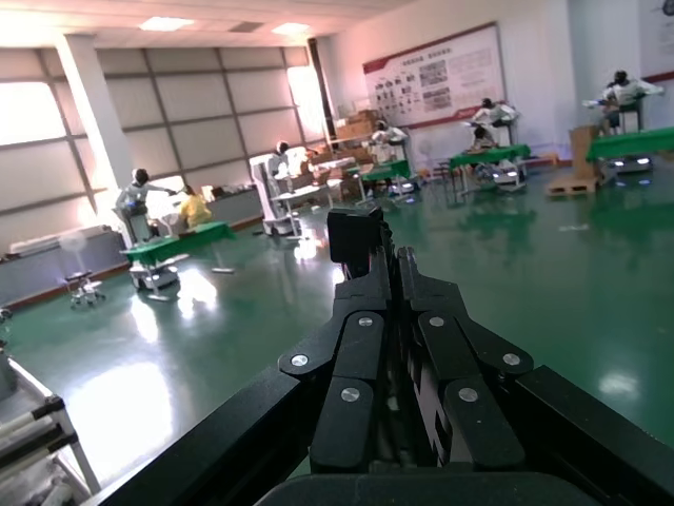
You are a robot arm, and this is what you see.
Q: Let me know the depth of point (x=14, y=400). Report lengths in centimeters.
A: about 152 cm
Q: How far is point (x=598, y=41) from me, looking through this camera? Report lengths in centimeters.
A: about 668 cm
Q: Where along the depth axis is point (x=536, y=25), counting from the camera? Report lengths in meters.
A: about 7.18 m
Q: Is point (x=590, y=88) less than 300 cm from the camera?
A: no
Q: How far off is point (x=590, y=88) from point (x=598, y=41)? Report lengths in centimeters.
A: about 66 cm
